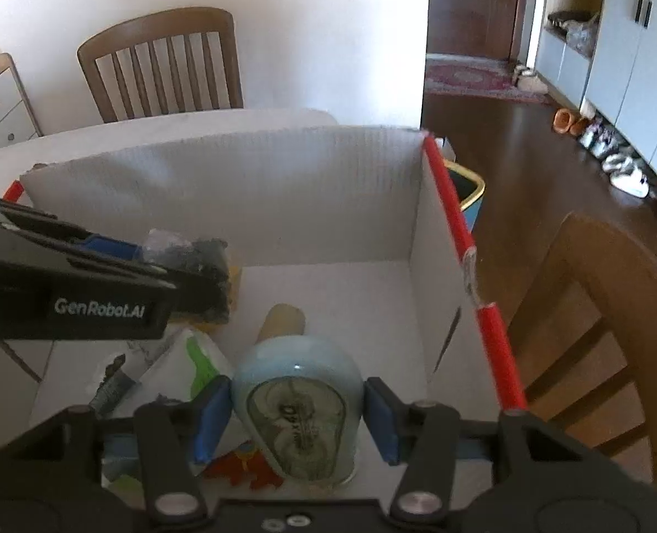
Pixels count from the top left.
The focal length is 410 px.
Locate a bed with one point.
No bed in view, so I can't say.
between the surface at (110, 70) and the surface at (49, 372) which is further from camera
Given the surface at (110, 70) and the surface at (49, 372), the farther one from the lens is the surface at (110, 70).
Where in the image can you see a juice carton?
I don't see any juice carton in this image.
